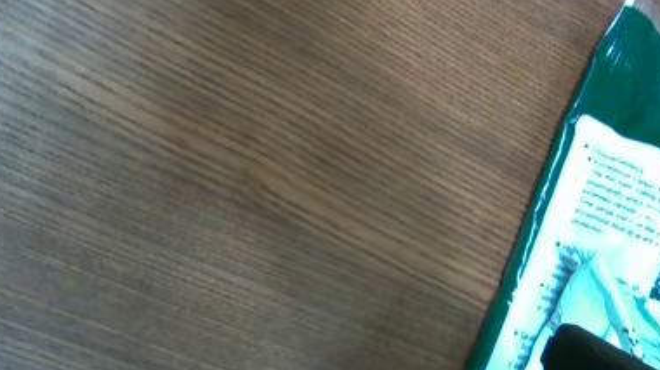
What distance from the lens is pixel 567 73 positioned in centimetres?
21.7

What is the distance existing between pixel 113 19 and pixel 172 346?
109 millimetres

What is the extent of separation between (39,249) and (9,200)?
0.71 inches

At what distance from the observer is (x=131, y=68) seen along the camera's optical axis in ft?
0.572

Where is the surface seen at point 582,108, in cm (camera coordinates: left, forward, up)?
(-8.9, 21.2, 2.8)

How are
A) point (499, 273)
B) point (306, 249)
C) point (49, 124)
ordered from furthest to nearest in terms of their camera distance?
point (499, 273), point (306, 249), point (49, 124)

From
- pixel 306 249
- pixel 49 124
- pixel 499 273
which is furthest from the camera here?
pixel 499 273

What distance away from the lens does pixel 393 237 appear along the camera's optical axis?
0.670 feet

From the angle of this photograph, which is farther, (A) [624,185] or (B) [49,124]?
(A) [624,185]

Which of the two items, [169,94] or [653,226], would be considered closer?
[169,94]

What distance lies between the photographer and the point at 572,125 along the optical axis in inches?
8.31

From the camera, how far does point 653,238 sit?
0.713 feet

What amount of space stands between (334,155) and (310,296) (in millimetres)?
49

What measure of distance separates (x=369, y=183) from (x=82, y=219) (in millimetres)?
97

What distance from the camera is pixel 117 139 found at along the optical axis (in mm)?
175

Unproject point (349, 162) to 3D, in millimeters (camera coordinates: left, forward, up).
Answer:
(-6, 197, 8)

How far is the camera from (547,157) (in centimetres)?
21.6

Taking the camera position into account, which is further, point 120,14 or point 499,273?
point 499,273

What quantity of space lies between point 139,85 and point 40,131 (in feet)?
0.113

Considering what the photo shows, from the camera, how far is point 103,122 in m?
0.173

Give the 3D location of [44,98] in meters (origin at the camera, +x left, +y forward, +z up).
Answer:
(0.090, 0.168, 0.027)

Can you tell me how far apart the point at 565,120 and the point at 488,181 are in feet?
0.114

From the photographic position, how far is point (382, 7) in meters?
0.196
